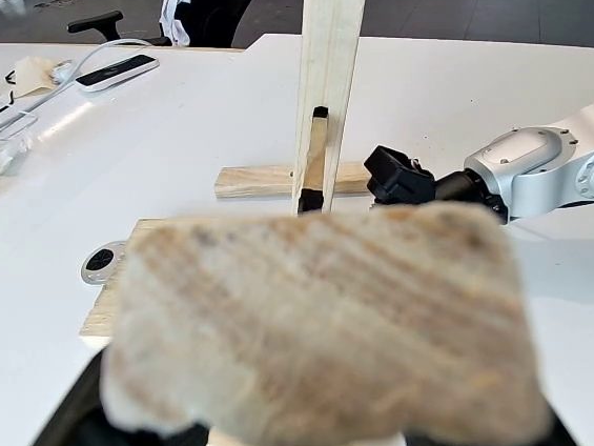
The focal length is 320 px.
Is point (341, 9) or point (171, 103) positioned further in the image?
point (171, 103)

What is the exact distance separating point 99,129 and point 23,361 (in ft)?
1.314

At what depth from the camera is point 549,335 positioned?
23.8cm

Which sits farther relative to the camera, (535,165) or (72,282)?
(72,282)

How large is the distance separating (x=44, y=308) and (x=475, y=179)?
412mm

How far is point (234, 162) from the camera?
441 millimetres

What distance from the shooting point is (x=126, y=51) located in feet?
2.536

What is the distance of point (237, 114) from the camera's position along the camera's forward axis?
20.78 inches

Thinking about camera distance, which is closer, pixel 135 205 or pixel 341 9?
pixel 341 9

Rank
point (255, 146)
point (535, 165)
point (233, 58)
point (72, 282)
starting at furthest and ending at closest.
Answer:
point (233, 58)
point (255, 146)
point (72, 282)
point (535, 165)

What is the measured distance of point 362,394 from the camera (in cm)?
5.1

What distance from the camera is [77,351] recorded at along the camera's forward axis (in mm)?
279

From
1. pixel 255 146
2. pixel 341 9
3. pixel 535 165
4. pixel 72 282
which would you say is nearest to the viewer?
pixel 341 9

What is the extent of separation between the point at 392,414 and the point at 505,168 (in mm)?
232

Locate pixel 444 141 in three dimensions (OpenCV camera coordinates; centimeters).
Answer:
(18.8, -10.3, 41.3)

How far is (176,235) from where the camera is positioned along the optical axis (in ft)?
0.225

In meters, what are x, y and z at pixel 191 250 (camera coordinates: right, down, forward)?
(-0.021, 0.006, 0.065)

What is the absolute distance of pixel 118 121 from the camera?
565mm

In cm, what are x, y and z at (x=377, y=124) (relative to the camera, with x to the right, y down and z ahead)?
(11.4, -13.7, 45.8)

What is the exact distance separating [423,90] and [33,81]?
78.6cm

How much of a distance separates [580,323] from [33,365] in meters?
0.460

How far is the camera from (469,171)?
248 millimetres

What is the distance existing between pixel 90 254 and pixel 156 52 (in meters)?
0.596
